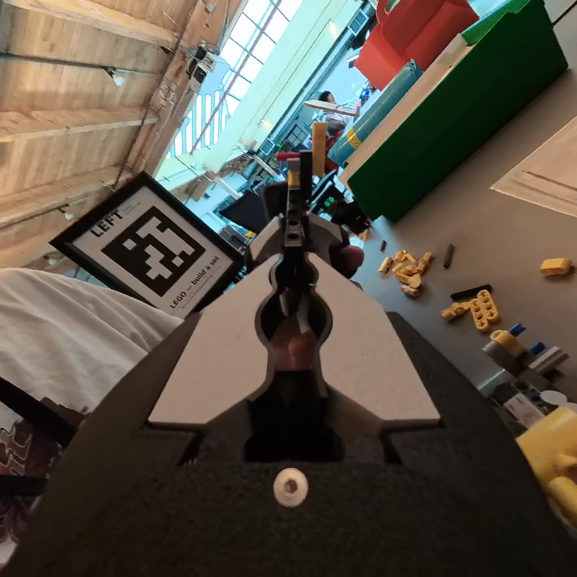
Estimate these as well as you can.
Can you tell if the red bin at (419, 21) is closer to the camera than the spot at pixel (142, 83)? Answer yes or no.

yes

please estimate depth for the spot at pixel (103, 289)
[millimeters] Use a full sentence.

The estimated depth of the spot at pixel (103, 289) from the camera is 393 millimeters.

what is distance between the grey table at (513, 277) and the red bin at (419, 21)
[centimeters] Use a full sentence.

The actual distance between the grey table at (513, 277) and the red bin at (419, 21) is close to 125.0 centimeters.

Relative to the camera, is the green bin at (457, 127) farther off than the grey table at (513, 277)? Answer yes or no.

yes

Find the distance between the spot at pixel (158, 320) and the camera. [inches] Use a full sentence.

The distance from the camera to the spot at pixel (158, 320) is 16.0 inches.

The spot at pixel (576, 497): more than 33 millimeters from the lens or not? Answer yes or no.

yes

